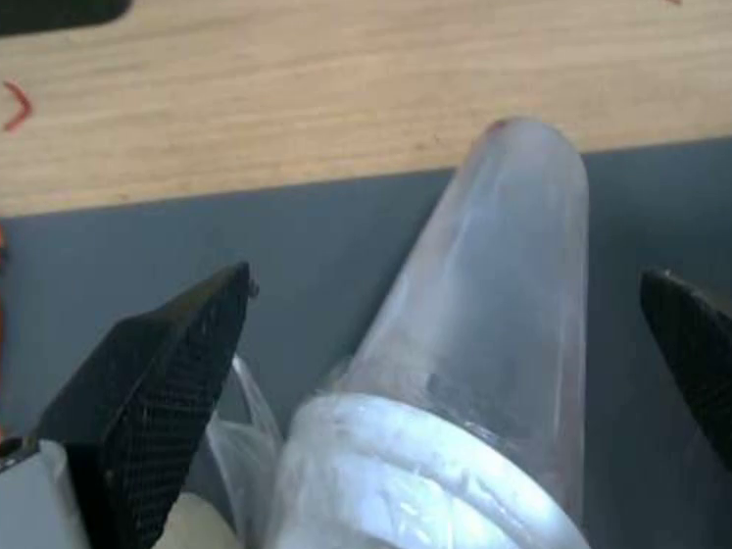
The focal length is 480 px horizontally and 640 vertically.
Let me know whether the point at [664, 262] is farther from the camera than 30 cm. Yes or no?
no
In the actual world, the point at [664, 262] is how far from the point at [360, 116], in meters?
about 0.185 m
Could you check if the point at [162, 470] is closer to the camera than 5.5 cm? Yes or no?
no
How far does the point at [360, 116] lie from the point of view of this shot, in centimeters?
about 30.0 cm
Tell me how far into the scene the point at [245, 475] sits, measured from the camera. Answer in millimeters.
about 193 mm
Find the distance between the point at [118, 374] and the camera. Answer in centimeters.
about 8.4 cm
